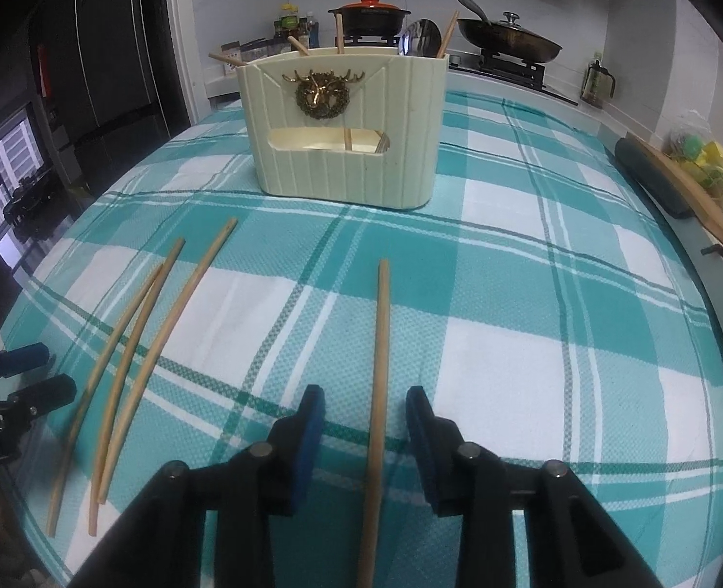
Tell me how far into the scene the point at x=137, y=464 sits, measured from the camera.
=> 4.2 in
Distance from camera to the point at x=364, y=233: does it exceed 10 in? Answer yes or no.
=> No
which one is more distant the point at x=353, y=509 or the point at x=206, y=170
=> The point at x=206, y=170
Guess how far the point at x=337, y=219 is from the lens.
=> 8.9 in
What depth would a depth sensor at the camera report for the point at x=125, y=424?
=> 4.7 in
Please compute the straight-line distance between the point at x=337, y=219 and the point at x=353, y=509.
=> 7.7 in
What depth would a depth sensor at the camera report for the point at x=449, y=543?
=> 3.6 in
